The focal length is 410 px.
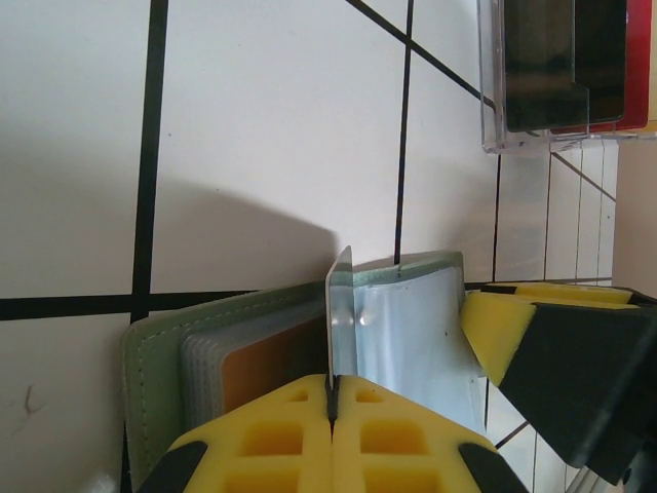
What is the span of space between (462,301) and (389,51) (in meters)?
0.111

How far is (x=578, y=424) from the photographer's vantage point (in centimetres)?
13.8

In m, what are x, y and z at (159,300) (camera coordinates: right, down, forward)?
(-0.038, 0.012, 0.093)

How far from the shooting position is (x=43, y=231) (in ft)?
0.249

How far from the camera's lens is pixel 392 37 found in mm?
154

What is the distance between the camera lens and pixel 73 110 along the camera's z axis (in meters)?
0.079

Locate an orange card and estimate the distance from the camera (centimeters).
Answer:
(262, 369), 9.9 centimeters

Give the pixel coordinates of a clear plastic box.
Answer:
(495, 91)

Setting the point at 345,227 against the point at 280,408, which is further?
the point at 345,227

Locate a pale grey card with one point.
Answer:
(340, 308)

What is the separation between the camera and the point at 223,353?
0.089m

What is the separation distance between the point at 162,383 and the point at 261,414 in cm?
3.1

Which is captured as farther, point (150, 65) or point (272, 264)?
point (272, 264)

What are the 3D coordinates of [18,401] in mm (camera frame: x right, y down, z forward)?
(-57, 28, 74)

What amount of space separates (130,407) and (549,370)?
0.134 meters

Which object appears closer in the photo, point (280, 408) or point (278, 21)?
point (280, 408)

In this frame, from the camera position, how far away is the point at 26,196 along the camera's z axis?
0.074m

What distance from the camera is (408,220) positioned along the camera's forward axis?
0.547ft

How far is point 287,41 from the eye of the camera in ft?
0.386
